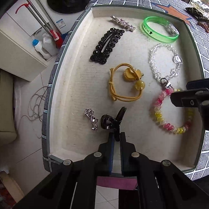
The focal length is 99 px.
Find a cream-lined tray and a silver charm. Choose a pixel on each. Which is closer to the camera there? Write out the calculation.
Cream-lined tray: pixel (53, 90), depth ≈ 11.0 cm
Silver charm: pixel (91, 120), depth ≈ 13.3 cm
Depths: 11.0 < 13.3
Closer to the camera: cream-lined tray
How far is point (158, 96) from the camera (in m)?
0.129
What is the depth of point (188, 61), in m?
0.134
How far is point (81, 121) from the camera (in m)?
0.134
